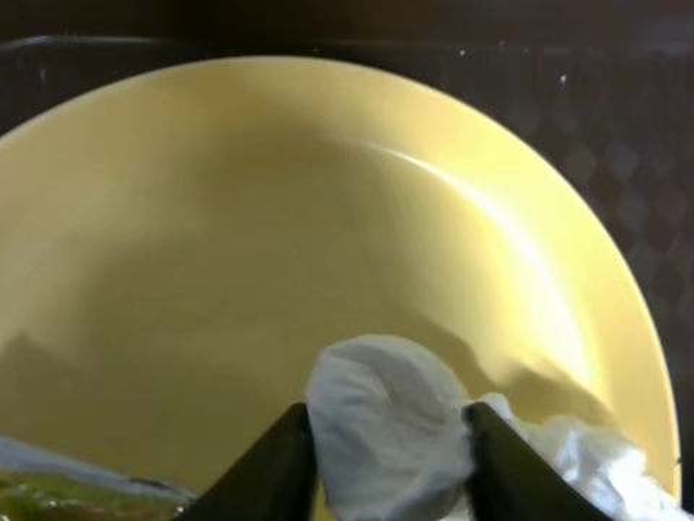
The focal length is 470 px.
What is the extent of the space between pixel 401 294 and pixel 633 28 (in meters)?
0.13

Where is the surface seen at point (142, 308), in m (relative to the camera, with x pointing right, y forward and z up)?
(-0.049, 0.117, -0.012)

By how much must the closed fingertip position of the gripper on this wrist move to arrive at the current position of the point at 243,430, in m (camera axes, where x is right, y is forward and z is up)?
(-0.032, 0.023, -0.008)

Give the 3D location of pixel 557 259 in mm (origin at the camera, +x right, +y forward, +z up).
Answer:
(58, 125, 0)

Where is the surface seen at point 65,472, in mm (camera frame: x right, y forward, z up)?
(-52, 91, -39)

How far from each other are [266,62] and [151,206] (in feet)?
0.14

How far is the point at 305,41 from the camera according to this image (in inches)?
5.31

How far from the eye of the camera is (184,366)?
11.7cm

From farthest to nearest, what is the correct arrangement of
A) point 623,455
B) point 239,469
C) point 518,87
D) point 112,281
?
point 518,87
point 112,281
point 623,455
point 239,469

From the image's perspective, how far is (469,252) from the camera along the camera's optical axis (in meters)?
0.13

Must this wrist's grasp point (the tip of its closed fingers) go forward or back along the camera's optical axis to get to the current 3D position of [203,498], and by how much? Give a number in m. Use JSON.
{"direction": "back", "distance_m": 0.034}

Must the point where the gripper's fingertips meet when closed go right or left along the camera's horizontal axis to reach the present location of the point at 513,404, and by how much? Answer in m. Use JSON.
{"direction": "right", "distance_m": 0.040}

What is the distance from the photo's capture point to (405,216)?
127mm

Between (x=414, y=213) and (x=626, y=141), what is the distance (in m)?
0.09

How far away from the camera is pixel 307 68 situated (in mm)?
111

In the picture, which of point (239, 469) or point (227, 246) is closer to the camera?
point (239, 469)

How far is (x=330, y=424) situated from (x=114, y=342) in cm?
6.1

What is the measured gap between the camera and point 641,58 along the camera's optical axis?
0.521ft

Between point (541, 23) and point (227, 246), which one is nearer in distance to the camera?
point (227, 246)

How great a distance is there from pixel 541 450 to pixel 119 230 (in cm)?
10.7

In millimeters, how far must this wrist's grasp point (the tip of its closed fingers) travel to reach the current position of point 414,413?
13

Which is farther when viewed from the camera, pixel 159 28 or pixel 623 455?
pixel 159 28

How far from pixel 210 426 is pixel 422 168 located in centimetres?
8.4

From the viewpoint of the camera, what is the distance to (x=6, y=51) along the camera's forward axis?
118mm

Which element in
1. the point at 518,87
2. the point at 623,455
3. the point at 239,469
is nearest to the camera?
the point at 239,469

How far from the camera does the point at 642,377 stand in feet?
0.40

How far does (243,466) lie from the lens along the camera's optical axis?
0.224ft
